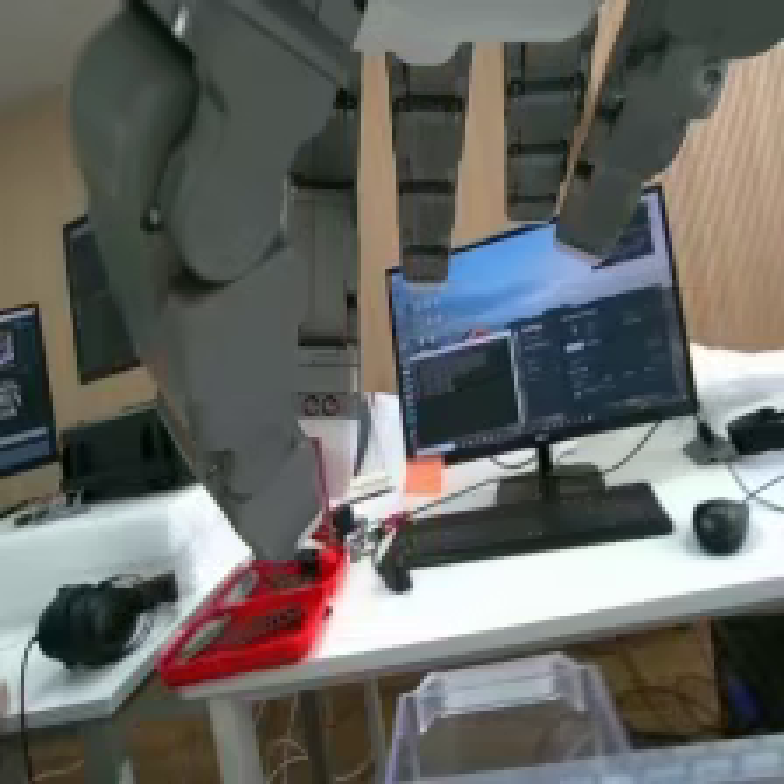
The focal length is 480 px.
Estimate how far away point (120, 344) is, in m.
1.249
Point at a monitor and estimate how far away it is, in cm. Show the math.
Pixel: (526, 341)
Opposite edges: (395, 362), (676, 300)
Span in pixels = sqrt((676 - 395)^2 + (362 - 300)^2) = 288 px
True span ≈ 53.6 cm
Depth = focal length * true span / span in pixels = 480 * 53.6 / 288 = 89.3 cm
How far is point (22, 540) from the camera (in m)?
0.932
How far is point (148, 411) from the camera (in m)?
1.017
